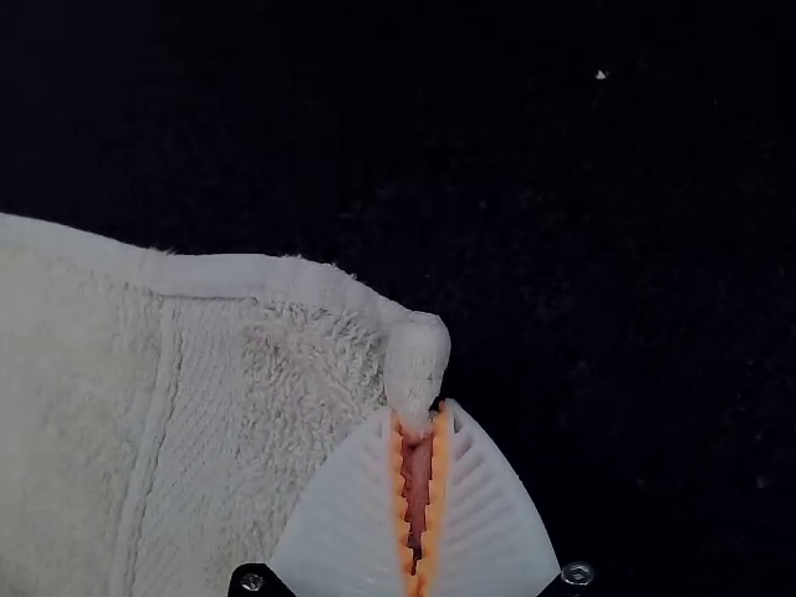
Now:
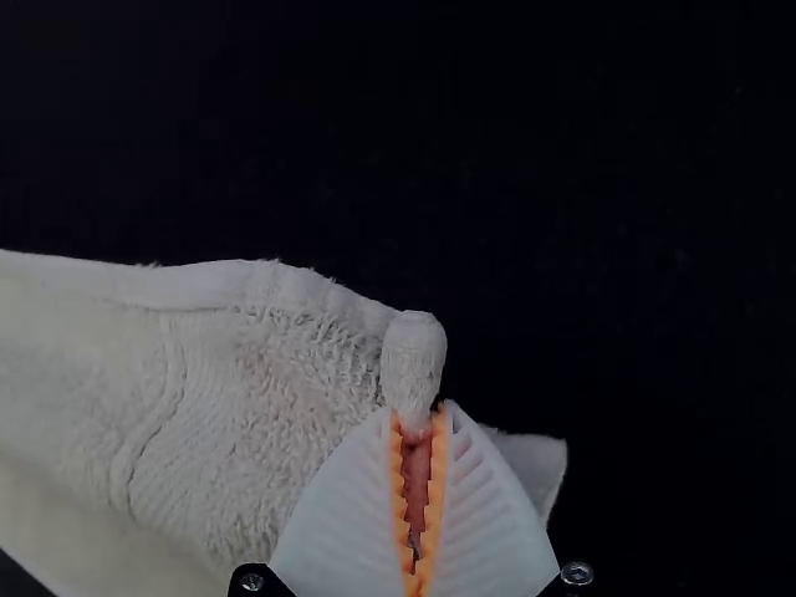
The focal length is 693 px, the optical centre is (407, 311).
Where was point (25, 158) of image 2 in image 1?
out of view
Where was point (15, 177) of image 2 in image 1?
out of view
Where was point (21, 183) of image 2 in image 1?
out of view
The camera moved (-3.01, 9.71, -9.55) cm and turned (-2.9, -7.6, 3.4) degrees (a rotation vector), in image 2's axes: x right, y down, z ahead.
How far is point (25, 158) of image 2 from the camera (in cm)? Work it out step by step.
Same point in image 1: out of view, so can't triangulate
Estimated depth: about 31.9 cm
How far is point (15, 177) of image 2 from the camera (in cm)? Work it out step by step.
Same point in image 1: out of view, so can't triangulate
Estimated depth: about 31.8 cm
